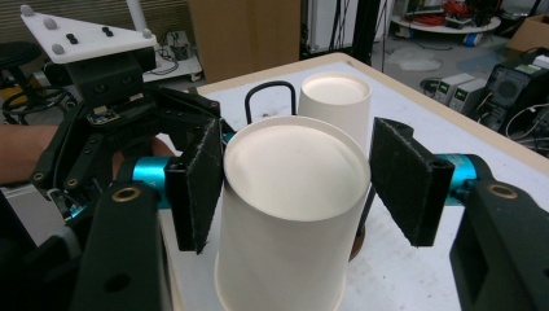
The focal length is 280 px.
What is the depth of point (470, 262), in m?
0.069
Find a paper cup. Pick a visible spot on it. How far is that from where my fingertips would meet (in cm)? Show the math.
Where the fingertips would meet: pixel (296, 171), depth: about 11.2 cm
Paper cup: pixel (334, 97), depth: about 22.2 cm
Forward = object depth - fingertip depth = 22.2 - 11.2 = 11.0 cm
Right of the fingertips: about 3.9 cm
Down from the fingertips: about -5.2 cm
Straight-line distance = sqrt(forward^2 + right^2 + down^2) = sqrt(11.0^2 + 3.9^2 + (-5.2)^2) = 12.8 cm
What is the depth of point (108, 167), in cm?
19.1
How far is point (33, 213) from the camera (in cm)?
118.7
